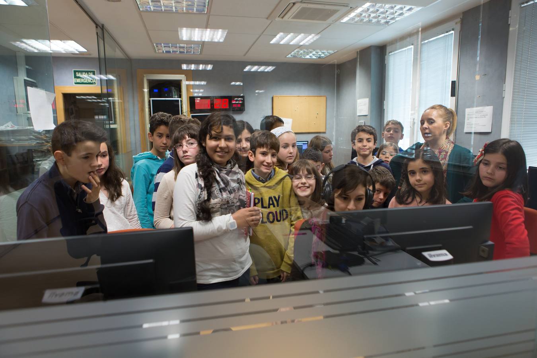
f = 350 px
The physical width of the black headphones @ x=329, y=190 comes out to 0.18 m.
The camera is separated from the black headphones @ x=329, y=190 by 1.39 m.
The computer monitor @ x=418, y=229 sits 1.11 m from the camera.
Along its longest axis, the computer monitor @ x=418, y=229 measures 0.51 m.
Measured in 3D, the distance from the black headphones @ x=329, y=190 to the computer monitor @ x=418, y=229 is 0.38 m.
